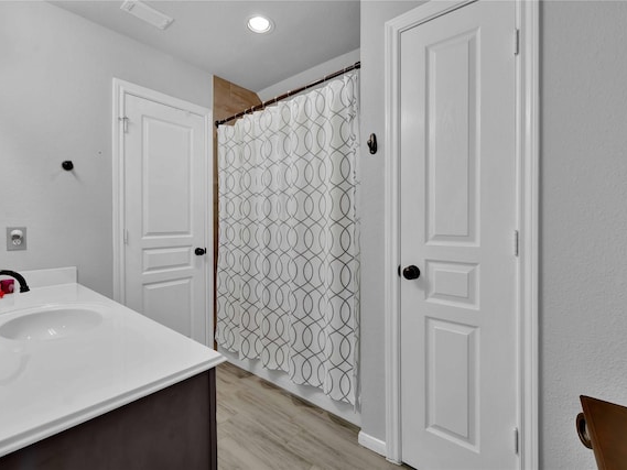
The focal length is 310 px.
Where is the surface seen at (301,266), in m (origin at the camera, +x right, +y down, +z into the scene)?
(-0.08, 0.21, 2.00)

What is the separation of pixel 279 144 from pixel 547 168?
4.86ft

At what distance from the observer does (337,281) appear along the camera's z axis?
71.3 inches

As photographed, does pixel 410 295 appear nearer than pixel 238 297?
Yes

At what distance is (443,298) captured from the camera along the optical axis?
1374 mm

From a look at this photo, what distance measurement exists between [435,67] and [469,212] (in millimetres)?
653

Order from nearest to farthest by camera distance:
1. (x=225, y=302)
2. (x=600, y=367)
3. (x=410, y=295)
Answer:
(x=600, y=367)
(x=410, y=295)
(x=225, y=302)

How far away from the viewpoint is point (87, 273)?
1.87m

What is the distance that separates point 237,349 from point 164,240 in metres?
0.99

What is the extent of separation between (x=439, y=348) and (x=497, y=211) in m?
0.63

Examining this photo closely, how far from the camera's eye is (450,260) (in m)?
1.34

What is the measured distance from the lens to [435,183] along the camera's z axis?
54.5 inches

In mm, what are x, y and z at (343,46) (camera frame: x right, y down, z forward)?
(204, -1319, 2185)

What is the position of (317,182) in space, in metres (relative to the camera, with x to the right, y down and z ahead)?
(0.02, -0.32, 1.90)

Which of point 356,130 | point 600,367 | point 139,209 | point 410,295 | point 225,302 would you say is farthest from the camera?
point 225,302

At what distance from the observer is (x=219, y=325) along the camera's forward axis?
8.33ft

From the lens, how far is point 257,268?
2.26 metres

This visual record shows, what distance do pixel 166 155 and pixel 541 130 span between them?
2.20m

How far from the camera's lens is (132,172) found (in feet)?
6.75

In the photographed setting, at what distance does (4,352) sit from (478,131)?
171 cm

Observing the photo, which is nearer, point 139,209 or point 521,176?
point 521,176

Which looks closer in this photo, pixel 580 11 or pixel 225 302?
pixel 580 11

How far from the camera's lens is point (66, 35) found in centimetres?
177
